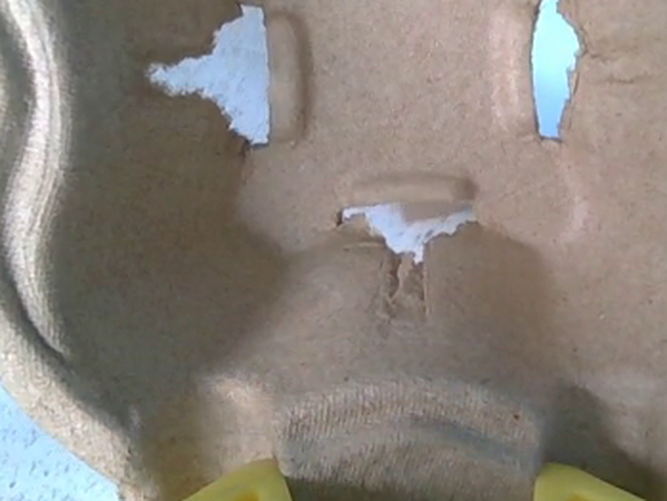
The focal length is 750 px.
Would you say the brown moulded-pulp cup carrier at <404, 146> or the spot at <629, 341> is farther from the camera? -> The brown moulded-pulp cup carrier at <404, 146>
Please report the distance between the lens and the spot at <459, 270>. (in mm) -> About 110 millimeters
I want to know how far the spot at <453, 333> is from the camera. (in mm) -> About 97 millimeters
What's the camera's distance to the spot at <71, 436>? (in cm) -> About 9.1 centimeters
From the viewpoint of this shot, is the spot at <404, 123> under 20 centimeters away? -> Yes
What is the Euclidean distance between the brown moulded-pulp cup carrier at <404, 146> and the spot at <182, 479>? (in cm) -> About 5.9 centimeters
